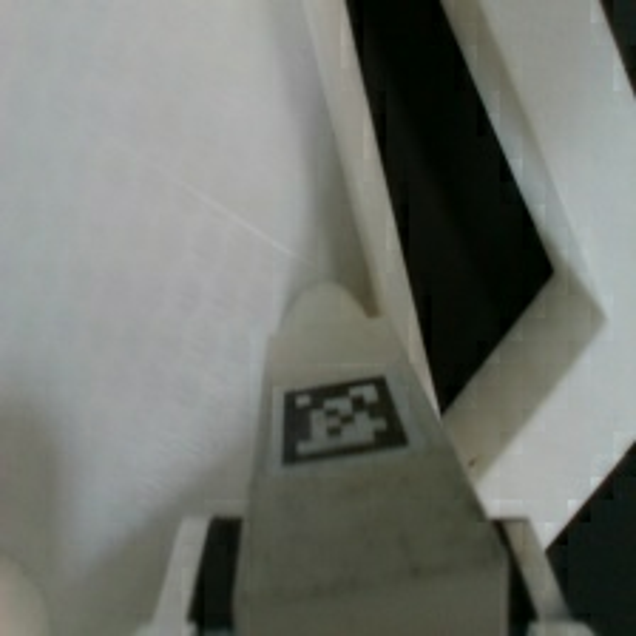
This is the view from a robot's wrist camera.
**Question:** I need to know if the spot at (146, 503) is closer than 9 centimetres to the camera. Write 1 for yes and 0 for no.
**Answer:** 0

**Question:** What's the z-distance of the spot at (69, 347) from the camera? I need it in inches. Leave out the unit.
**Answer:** 5.6

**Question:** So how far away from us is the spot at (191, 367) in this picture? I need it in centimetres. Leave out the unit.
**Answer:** 14.2

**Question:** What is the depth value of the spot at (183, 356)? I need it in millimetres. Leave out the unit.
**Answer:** 142

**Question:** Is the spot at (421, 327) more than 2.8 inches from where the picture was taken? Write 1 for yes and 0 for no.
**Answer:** 1

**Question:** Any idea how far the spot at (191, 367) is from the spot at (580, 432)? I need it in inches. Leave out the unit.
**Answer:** 4.3

